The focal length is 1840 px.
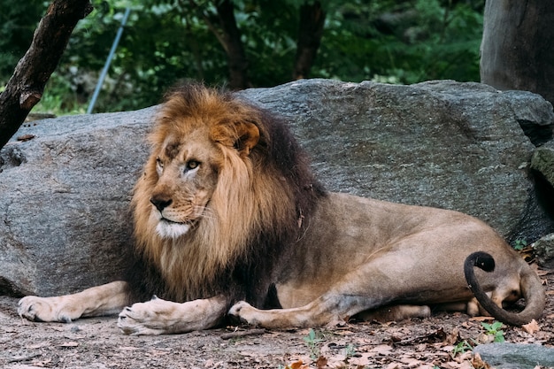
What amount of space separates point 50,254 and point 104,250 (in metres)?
0.46

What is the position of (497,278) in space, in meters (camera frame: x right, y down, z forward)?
(1.23, 0.52, 10.27)

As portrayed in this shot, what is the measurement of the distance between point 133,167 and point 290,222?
1.83m

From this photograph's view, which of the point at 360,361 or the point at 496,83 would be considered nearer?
the point at 360,361

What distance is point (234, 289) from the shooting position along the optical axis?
9828 mm

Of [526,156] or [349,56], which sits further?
[349,56]

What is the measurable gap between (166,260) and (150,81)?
9.97 meters

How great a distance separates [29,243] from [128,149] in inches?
47.7

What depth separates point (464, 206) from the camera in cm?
1307

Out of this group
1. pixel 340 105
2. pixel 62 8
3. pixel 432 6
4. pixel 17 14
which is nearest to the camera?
pixel 62 8

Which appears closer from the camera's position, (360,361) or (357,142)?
(360,361)

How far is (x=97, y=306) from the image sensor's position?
10.1 meters

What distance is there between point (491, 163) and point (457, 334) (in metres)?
4.47

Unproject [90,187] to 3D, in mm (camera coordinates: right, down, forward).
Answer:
(-1153, 16, 11414)

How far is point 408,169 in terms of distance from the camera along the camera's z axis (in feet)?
42.7

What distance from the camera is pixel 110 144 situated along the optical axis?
38.4ft

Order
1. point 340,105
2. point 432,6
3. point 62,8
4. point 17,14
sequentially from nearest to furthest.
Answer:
point 62,8 < point 340,105 < point 17,14 < point 432,6

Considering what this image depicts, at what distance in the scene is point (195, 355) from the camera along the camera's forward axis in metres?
8.45

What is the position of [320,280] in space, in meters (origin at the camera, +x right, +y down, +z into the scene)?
(0.25, 0.54, 10.45)

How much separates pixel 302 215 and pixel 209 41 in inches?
409

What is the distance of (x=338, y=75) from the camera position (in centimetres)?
1944

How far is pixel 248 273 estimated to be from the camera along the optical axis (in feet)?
32.4

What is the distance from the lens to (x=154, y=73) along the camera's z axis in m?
19.5
